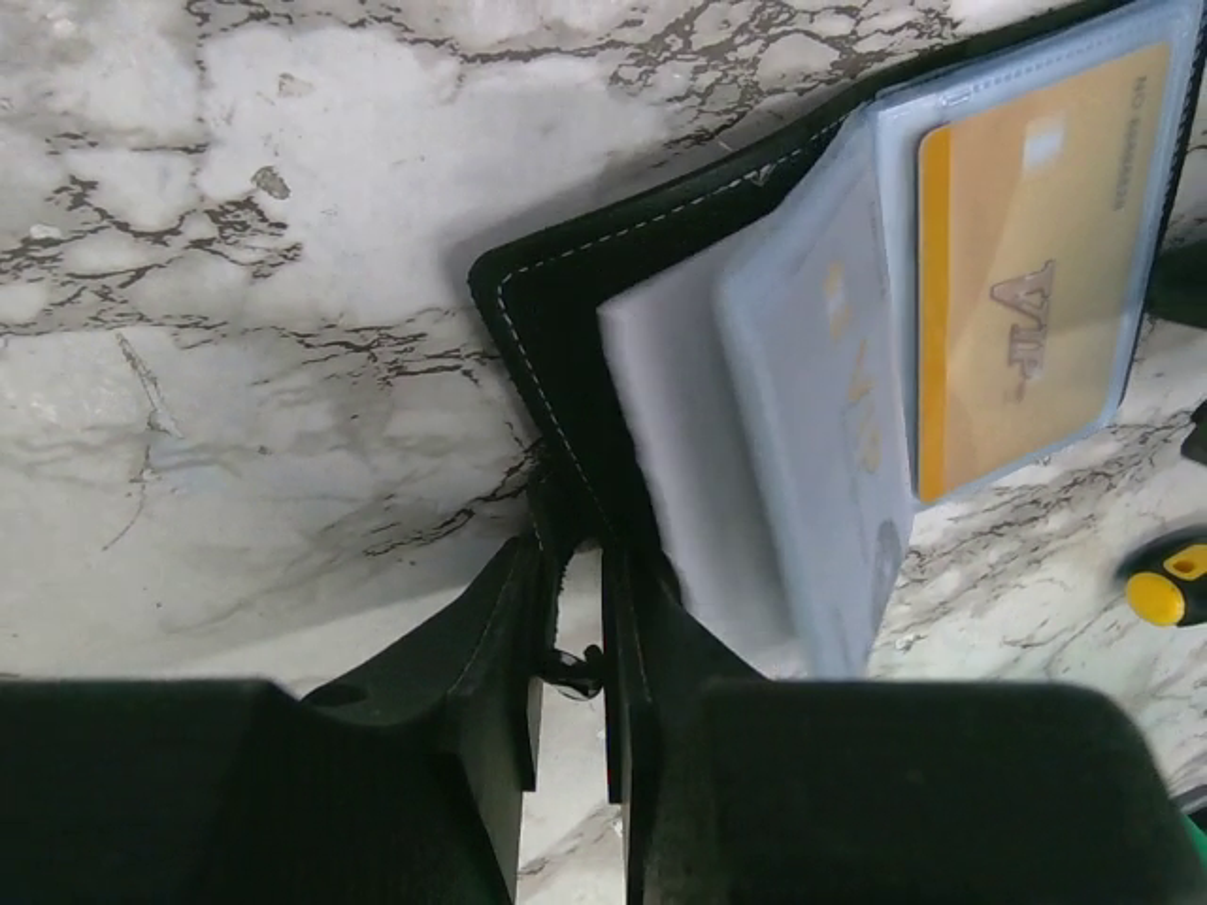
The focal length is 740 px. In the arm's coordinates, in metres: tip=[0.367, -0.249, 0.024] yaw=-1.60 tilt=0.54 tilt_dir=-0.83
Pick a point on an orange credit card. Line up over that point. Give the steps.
Orange credit card: pixel (1032, 187)
Going straight down, the gripper lands at: (576, 555)
Gap right in the image ≈ 0.087 m
Gap up in the image ≈ 0.068 m
Image right, in the arm's axes = (cos(yaw), sin(yaw)) = (cos(-1.60), sin(-1.60)) = (-0.029, -1.000)
Image up, in the arm's axes = (-sin(yaw), cos(yaw)) = (1.000, -0.029)
Move = gap right × image right + gap up × image up = 0.087 × (-0.029, -1.000) + 0.068 × (1.000, -0.029) = (0.065, -0.089) m
New position = tip + move = (0.367, -0.249) + (0.065, -0.089) = (0.432, -0.338) m
Length of the move = √(0.065² + (-0.089)²) = 0.110 m
Lined up to begin with (within 0.02 m)? 0.110 ≥ 0.02, so no
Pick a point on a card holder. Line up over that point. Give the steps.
Card holder: pixel (538, 287)
Going straight down, the gripper lands at: (576, 555)
Gap right in the image ≈ -0.007 m
Gap up in the image ≈ 0.057 m
Image right, in the arm's axes = (cos(yaw), sin(yaw)) = (cos(-1.60), sin(-1.60)) = (-0.029, -1.000)
Image up, in the arm's axes = (-sin(yaw), cos(yaw)) = (1.000, -0.029)
Move = gap right × image right + gap up × image up = -0.007 × (-0.029, -1.000) + 0.057 × (1.000, -0.029) = (0.057, 0.005) m
New position = tip + move = (0.367, -0.249) + (0.057, 0.005) = (0.424, -0.244) m
Length of the move = √(0.057² + 0.005²) = 0.057 m
Lined up to begin with (within 0.02 m)? 0.057 ≥ 0.02, so no
